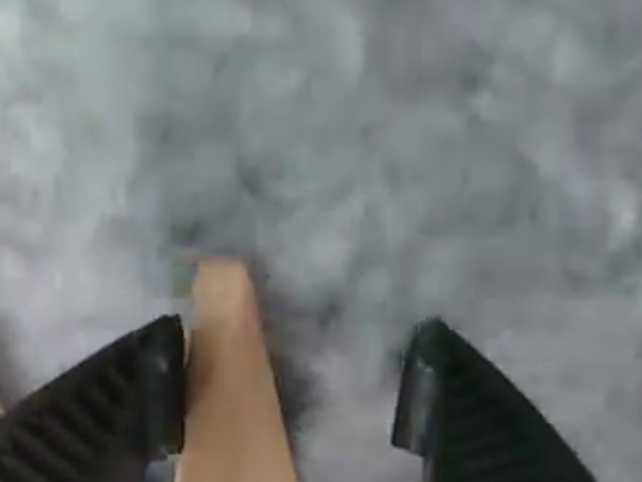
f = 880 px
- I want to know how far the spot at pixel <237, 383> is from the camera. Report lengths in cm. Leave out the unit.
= 12.1
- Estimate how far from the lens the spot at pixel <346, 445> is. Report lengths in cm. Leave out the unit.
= 13.8
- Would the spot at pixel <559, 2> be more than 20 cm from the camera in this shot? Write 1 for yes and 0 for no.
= 0
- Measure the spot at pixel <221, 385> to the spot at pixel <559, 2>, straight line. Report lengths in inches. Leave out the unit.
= 2.5
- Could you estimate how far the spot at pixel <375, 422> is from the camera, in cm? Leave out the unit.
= 13.6
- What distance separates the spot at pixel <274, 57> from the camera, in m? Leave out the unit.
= 0.105
